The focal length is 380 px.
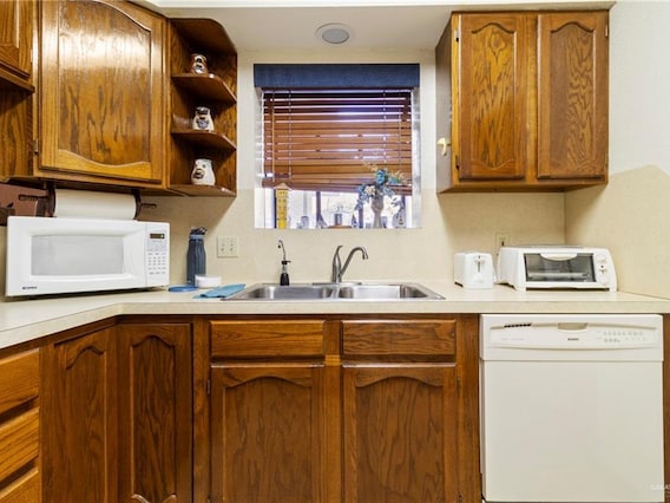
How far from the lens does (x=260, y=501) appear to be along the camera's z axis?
1335mm

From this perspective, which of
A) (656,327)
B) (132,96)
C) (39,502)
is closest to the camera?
(39,502)

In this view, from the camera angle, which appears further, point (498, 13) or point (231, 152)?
point (231, 152)

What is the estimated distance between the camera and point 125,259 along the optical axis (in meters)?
1.54

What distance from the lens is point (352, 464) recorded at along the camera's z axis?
1330 mm

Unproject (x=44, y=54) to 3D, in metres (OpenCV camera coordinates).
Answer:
(-0.99, -0.67, 1.32)

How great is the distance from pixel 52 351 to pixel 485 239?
1827 millimetres

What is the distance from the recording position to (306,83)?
6.53 feet

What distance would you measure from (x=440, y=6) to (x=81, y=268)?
1787mm

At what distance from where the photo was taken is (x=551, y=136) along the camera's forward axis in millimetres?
1606

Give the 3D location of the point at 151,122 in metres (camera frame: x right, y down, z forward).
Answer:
(-0.76, -0.54, 1.60)

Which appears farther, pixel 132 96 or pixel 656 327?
pixel 132 96

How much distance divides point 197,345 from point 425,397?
818mm

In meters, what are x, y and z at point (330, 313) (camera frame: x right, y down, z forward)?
(-0.01, 0.22, 1.35)

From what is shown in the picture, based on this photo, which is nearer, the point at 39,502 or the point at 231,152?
the point at 39,502

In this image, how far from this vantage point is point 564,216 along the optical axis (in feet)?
6.38

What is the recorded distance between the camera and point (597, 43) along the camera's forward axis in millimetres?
1595

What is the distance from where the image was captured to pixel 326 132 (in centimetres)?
206

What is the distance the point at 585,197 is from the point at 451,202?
604mm

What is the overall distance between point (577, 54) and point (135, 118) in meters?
1.86

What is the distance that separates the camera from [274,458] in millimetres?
1333

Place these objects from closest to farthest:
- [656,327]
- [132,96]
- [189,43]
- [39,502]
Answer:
[39,502]
[656,327]
[132,96]
[189,43]

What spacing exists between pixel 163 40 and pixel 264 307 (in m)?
1.22
